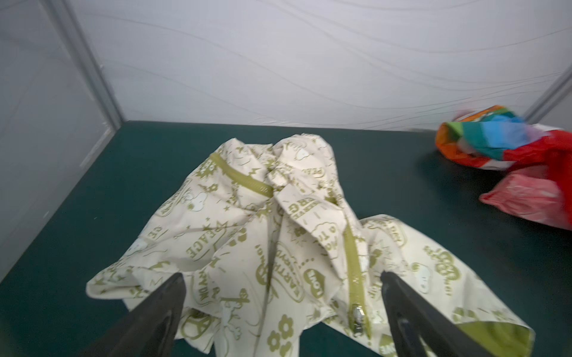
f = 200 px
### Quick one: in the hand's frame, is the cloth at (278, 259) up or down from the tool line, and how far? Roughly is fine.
In the tool frame, the vertical correction needed to align with the cloth at (278, 259) is 9 cm down.

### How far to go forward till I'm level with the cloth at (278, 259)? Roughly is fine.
The along-axis distance from the fingertips to the cloth at (278, 259) works out to 10 cm.

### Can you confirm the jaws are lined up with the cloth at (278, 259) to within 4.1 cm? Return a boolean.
false

